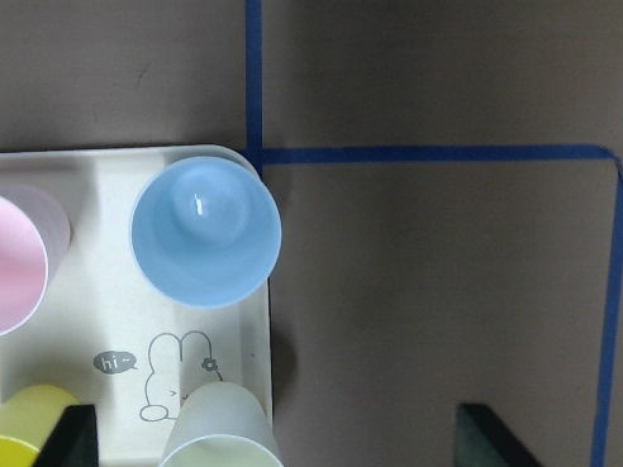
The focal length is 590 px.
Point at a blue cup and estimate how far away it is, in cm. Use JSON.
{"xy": [205, 220], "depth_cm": 37.5}
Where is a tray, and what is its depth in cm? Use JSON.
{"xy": [110, 341], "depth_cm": 39.0}
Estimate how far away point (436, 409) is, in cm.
40.3
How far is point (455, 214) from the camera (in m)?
0.380
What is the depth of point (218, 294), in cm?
31.4
